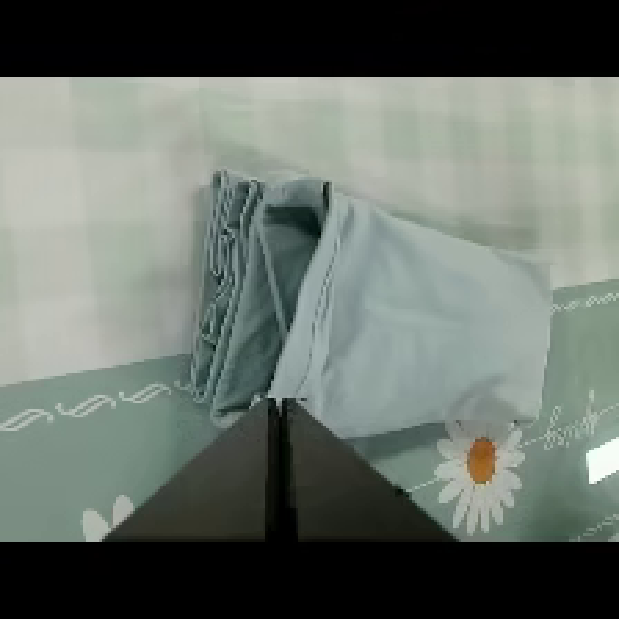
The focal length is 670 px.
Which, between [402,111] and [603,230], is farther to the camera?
[603,230]

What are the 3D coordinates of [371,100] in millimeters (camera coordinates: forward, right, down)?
(479, 60, -158)

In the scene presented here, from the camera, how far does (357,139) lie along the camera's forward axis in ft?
1.544

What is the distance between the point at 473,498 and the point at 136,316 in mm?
327

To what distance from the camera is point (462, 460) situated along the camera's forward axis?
0.533m

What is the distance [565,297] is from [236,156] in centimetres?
37.9

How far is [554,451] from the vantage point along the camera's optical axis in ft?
2.011

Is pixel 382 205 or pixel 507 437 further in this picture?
pixel 507 437

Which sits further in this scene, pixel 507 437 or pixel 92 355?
pixel 507 437

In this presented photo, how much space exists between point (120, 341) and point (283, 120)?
181 mm

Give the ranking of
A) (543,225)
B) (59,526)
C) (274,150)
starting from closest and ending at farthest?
1. (59,526)
2. (274,150)
3. (543,225)

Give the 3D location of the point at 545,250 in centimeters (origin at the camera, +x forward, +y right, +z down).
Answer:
(61.4, 23.8, -6.5)

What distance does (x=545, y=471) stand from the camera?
1.981ft

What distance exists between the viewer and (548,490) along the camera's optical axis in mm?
605

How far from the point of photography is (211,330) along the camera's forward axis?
38.6 cm

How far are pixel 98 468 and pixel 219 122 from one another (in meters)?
0.212

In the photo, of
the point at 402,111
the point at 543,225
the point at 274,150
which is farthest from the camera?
the point at 543,225

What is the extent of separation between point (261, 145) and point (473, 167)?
0.216 meters

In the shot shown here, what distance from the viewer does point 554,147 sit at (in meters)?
0.625

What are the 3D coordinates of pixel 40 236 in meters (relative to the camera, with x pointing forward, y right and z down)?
(0.335, -0.125, -0.042)

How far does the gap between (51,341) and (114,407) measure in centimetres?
4.9

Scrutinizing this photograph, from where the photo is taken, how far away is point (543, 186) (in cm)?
61.2

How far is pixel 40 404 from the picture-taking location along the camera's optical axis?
0.333 metres
